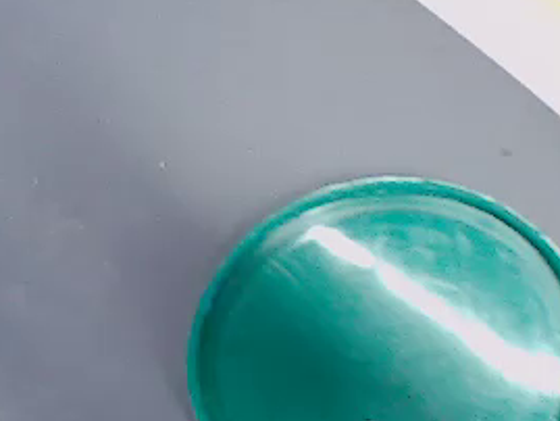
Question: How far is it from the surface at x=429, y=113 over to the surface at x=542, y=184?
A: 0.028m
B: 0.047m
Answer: A

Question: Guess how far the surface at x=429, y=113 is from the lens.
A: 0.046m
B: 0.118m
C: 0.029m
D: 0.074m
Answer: B

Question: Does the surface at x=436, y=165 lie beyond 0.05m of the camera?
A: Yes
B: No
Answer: A

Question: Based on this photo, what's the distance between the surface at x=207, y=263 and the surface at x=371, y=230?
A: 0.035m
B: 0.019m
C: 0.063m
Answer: A

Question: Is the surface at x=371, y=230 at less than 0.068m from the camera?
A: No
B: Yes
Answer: A

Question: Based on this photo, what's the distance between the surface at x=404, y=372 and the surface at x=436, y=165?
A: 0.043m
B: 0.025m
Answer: A

